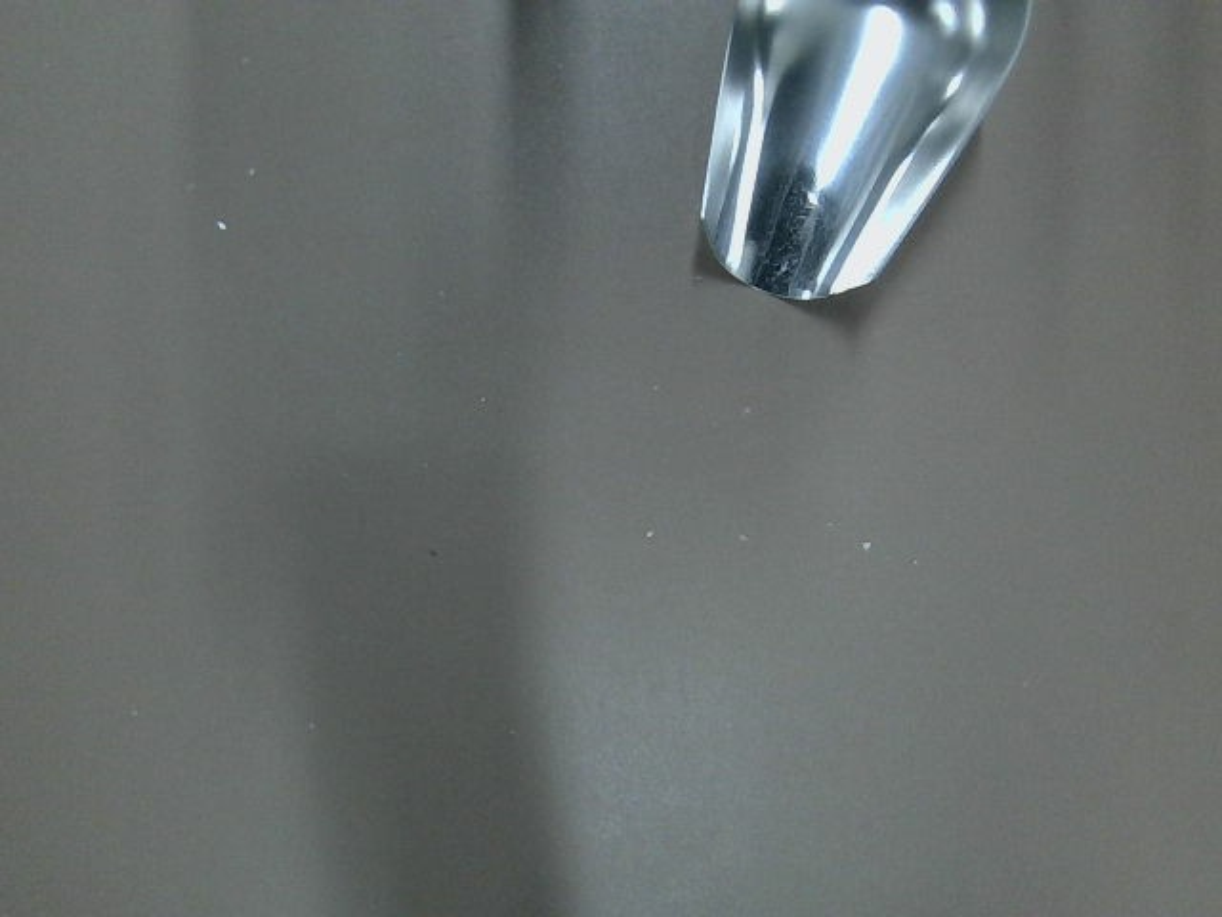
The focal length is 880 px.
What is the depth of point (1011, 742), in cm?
33.9
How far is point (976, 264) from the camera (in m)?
0.33
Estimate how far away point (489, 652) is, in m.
0.34
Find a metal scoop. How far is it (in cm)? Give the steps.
Position in the image: (850, 104)
Opposite edges: (717, 119), (955, 156)
Size in pixels = √((955 - 717)² + (156 - 119)²) = 241 px
Actual size ≈ 8.6 cm
Depth = focal length × actual size / size in pixels = 880 × 8.6 / 241 = 31.4 cm
